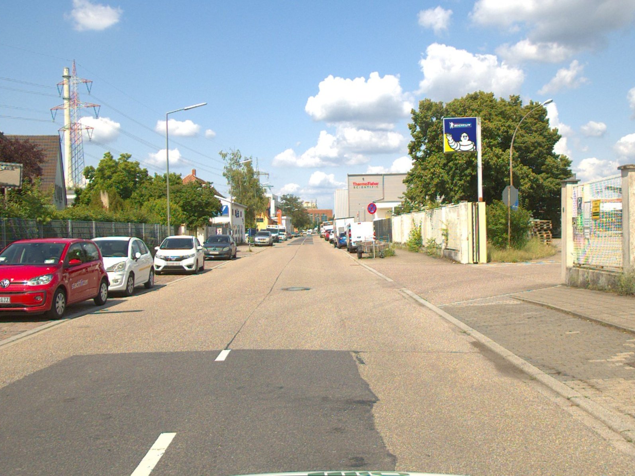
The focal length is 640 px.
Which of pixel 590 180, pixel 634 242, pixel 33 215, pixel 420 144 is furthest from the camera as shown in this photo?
pixel 420 144

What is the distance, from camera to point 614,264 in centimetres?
1363

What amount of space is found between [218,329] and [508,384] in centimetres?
518

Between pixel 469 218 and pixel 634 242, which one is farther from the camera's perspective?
pixel 469 218

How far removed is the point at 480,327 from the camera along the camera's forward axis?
1006cm

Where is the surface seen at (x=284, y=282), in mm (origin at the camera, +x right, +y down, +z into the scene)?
(-1001, 1281, 19275)

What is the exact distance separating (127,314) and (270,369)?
22.1 feet

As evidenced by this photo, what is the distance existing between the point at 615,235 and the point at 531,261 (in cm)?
1332

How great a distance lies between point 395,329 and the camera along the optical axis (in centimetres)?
1028

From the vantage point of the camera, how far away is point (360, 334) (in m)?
9.79

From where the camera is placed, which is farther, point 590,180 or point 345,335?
point 590,180

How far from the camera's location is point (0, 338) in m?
10.5

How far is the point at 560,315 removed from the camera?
426 inches

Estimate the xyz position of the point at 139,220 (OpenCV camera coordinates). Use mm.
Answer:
(-9414, -875, 34013)

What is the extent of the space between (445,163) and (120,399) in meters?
50.9

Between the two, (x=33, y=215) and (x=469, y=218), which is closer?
(x=33, y=215)

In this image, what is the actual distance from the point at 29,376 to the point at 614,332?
25.0 ft

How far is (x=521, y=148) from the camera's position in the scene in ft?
180

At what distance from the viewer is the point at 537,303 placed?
12539 mm

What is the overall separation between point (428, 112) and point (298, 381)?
50.0m

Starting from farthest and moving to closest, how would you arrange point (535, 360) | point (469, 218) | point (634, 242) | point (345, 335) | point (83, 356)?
point (469, 218)
point (634, 242)
point (345, 335)
point (83, 356)
point (535, 360)

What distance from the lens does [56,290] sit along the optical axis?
12038 millimetres

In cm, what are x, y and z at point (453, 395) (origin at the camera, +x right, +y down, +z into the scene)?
(133, 146, 623)
